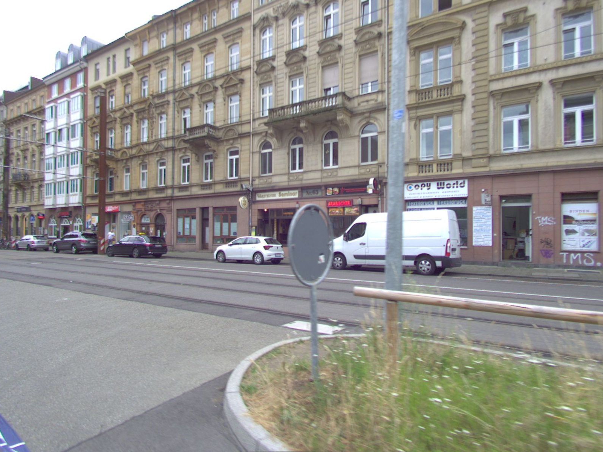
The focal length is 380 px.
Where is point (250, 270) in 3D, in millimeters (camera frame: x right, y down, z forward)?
(-2055, 1733, 14905)

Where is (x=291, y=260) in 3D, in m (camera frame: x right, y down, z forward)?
(-0.58, 1.92, 21.58)

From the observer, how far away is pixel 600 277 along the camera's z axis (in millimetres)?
13866

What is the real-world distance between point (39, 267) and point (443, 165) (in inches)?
743

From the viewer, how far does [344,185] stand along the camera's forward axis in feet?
71.0

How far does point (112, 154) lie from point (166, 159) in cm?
741

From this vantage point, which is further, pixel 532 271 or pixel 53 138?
pixel 53 138

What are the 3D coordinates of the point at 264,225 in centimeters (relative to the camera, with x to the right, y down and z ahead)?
(-258, -7, 2549)

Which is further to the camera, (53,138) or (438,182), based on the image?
(53,138)

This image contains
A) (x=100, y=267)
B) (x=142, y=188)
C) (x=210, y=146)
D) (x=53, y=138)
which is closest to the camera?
(x=100, y=267)

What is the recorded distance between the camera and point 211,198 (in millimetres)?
27366

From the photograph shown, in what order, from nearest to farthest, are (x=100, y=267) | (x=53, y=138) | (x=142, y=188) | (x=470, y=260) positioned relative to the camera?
(x=100, y=267), (x=470, y=260), (x=142, y=188), (x=53, y=138)

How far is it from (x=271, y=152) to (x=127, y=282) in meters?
17.8

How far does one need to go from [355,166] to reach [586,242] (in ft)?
35.7

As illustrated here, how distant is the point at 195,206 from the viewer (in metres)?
28.3

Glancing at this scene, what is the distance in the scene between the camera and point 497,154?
57.6 ft

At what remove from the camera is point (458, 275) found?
47.1 feet

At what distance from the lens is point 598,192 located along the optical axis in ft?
51.4

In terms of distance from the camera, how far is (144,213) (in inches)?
1243

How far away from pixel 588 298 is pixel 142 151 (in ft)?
103

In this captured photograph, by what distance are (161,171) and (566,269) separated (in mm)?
28149

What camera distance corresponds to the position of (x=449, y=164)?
61.5 feet

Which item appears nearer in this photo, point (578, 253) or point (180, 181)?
point (578, 253)
